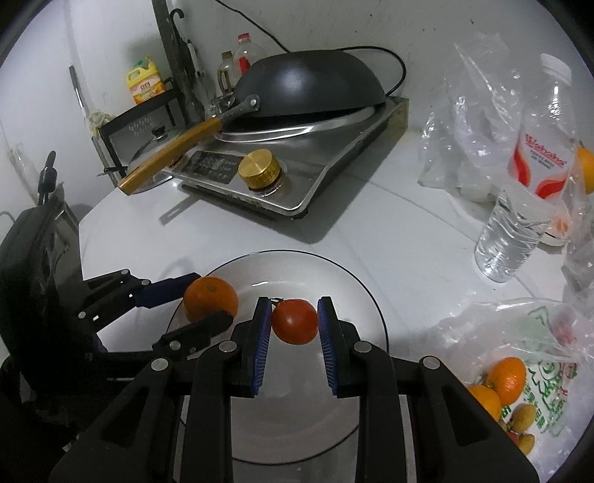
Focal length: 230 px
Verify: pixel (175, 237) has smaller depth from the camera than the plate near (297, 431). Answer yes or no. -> No
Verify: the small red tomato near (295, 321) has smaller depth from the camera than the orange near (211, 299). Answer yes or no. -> Yes
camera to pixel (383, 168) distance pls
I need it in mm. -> 337
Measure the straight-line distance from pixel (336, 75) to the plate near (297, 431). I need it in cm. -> 43
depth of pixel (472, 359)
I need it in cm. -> 13
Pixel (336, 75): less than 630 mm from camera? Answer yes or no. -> Yes
